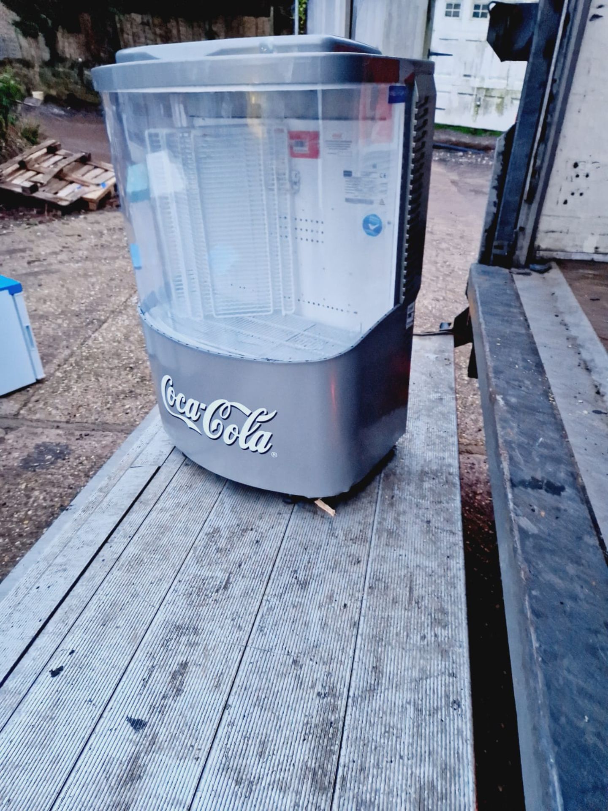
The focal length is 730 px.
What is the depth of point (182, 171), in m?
1.744
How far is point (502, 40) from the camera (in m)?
2.017
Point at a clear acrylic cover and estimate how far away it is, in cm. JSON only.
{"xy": [262, 213], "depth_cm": 181.1}
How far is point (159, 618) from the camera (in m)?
1.512
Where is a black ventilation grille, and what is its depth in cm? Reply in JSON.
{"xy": [417, 200], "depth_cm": 158.9}
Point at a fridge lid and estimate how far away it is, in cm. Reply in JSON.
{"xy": [254, 64], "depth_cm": 134.6}
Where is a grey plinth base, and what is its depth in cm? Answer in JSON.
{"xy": [285, 409], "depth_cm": 163.0}
